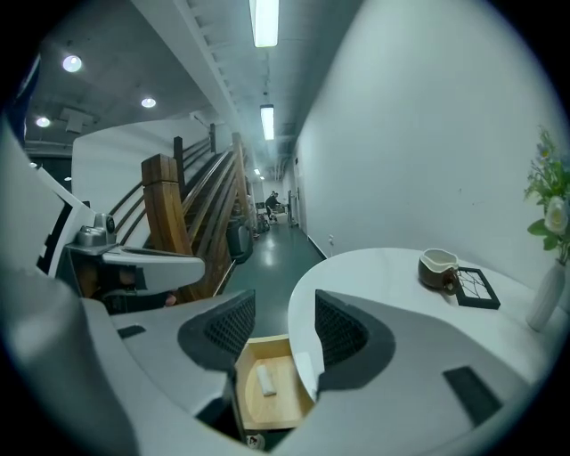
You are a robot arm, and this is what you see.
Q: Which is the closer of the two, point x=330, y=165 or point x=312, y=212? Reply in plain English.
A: Should be point x=330, y=165.
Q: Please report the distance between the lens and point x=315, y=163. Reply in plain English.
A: Estimated at 1.8 m.
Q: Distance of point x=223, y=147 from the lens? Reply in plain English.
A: It's 3.8 m away.
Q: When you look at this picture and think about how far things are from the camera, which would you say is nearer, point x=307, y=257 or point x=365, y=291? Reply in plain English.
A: I'd say point x=365, y=291.
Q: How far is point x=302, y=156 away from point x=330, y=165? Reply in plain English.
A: About 1.4 m, straight-line.
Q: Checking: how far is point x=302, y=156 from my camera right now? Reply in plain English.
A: Estimated at 2.5 m.
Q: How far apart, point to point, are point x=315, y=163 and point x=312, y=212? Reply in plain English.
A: That's roughly 0.8 m.
